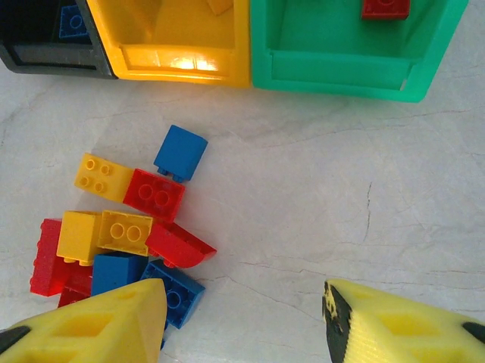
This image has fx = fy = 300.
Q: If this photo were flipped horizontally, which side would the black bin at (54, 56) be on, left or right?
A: Right.
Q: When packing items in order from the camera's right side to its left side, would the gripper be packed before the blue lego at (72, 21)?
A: Yes.
